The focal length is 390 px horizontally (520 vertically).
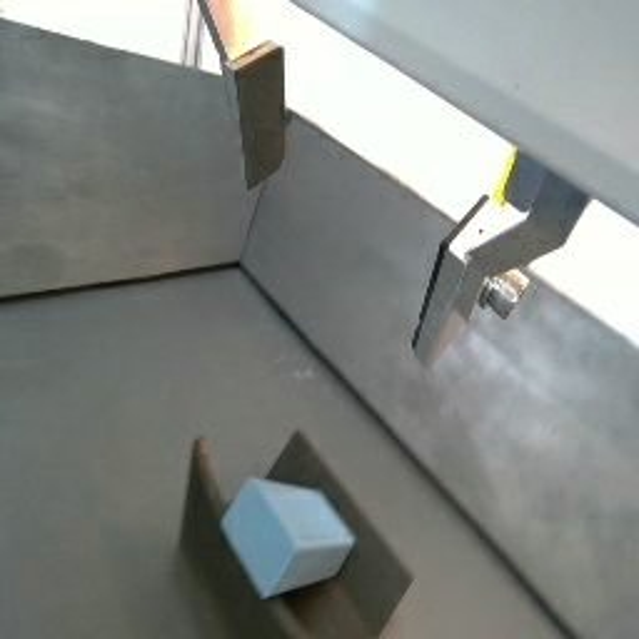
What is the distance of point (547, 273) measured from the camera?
1.614 ft

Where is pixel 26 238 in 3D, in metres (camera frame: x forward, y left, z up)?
(0.377, 0.278, 0.061)

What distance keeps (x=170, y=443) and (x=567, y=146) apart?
12.52 inches

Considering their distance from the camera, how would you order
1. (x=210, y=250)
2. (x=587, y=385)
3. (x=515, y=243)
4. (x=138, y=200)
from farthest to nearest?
(x=210, y=250), (x=138, y=200), (x=587, y=385), (x=515, y=243)

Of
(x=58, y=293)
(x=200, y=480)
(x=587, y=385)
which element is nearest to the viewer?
(x=200, y=480)

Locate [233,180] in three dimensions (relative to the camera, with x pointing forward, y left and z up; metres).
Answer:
(0.553, 0.111, 0.150)

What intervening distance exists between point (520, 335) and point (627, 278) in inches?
5.59

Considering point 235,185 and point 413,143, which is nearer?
point 235,185

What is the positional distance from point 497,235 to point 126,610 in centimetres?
25.4

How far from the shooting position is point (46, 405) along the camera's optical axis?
307mm

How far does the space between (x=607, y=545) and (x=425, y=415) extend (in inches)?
6.57

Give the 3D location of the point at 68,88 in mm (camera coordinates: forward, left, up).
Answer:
(412, 259, 187)

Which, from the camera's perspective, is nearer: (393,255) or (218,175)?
(393,255)

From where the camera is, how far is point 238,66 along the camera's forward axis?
11.2 centimetres

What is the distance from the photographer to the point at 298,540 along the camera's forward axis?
0.652 ft

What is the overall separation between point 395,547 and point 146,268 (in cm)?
35.0

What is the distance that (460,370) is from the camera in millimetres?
409

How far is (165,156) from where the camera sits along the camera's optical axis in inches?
19.04

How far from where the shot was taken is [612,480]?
33.9 centimetres

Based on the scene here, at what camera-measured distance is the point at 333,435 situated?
0.389 m

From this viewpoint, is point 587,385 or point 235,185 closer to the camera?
point 587,385

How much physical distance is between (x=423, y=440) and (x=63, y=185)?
0.419m

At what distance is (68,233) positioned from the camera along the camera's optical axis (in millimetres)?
403
